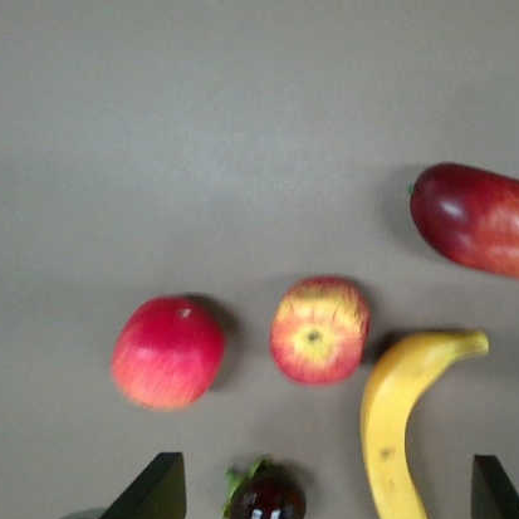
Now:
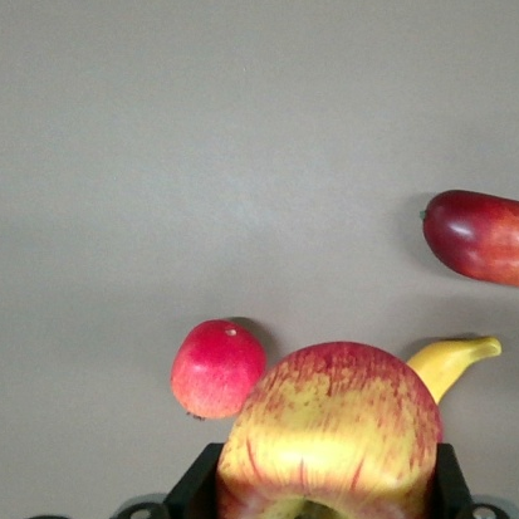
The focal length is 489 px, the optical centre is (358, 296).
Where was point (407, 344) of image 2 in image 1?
[384, 335]
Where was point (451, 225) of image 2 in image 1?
[443, 204]
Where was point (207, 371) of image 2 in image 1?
[155, 356]
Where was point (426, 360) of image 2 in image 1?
[405, 352]
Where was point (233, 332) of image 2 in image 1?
[187, 312]
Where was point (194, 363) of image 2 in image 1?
[139, 347]
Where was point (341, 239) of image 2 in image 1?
[316, 211]
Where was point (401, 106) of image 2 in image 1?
[393, 59]
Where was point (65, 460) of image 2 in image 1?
out of view
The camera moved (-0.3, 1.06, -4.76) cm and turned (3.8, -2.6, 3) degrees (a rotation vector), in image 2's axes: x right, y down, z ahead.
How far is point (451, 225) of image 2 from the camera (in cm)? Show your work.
Same point in image 1: (443, 204)
Lens distortion: small
Without the rotation = (443, 204) rotated by (-3.8, 2.6, -3) degrees = (461, 232)
Parallax in x = 461 - 451 = 10 px
Pixels from centre = 461 - 358 = 103 px
Depth = (focal length * move right - pixels from centre * move ahead) / parallax = (489 * (-0.3) - 103 * (-4.76)) / 10 = (-146.7 - (-490.28)) / 10 = 343.58 / 10 = 34.4 cm
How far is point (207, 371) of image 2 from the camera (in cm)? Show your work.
Same point in image 1: (155, 356)
Lens distortion: small
Without the rotation = (155, 356) rotated by (-3.8, 2.6, -3) degrees = (183, 398)
Parallax in y = 398 - 371 = 27 px
Pixels from centre = 398 - 296 = 102 px
Depth = (focal length * move down - pixels from centre * move ahead) / parallax = (489 * 1.06 - 102 * (-4.76)) / 27 = (518.34 - (-485.52)) / 27 = 1003.86 / 27 = 37.2 cm
